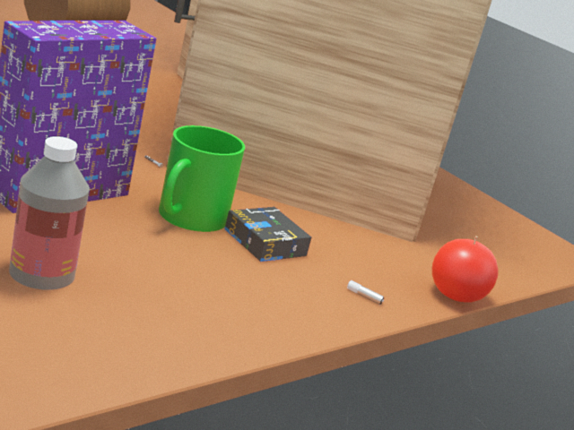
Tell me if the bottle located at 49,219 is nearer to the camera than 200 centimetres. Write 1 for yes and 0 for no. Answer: 1
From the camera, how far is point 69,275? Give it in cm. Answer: 101
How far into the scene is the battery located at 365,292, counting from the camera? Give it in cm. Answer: 114
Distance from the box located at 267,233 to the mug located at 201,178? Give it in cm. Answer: 10
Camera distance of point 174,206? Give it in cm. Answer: 118
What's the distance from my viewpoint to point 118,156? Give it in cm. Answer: 120
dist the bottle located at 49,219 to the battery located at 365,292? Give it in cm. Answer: 37
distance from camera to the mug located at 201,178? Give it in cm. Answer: 117
